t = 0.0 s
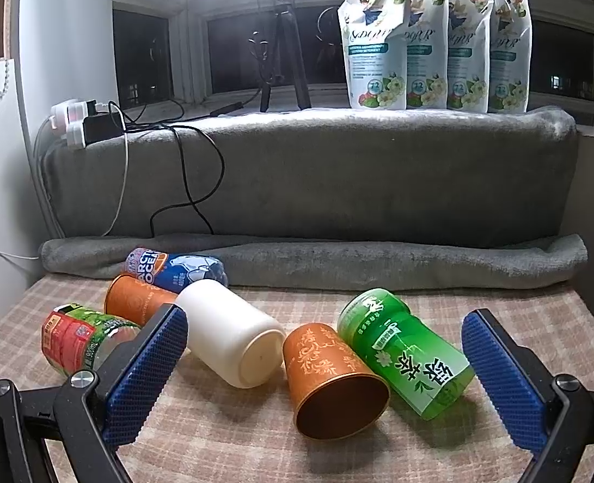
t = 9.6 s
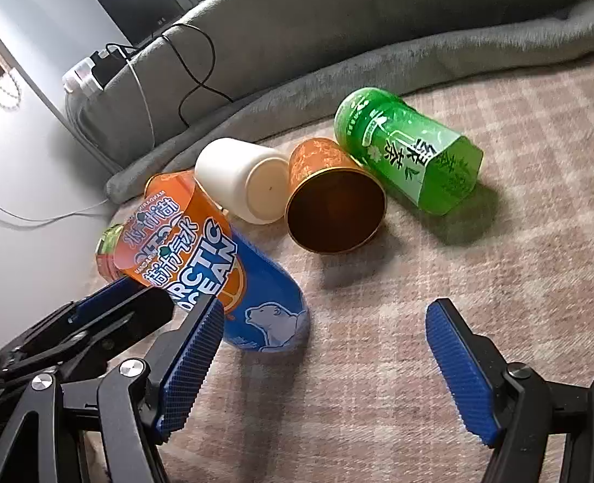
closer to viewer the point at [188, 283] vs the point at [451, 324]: the point at [451, 324]
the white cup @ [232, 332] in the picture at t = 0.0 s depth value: 10 inches
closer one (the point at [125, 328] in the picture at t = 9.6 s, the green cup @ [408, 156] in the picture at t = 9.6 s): the point at [125, 328] in the picture at t = 9.6 s
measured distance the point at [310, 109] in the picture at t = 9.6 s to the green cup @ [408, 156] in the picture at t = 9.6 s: 8 inches
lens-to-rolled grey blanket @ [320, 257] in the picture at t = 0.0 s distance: 15 inches
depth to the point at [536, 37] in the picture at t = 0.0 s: 31 inches
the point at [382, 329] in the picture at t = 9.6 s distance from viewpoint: 8 inches
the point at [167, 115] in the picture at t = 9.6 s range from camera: 19 inches
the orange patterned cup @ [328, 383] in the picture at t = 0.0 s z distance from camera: 8 inches
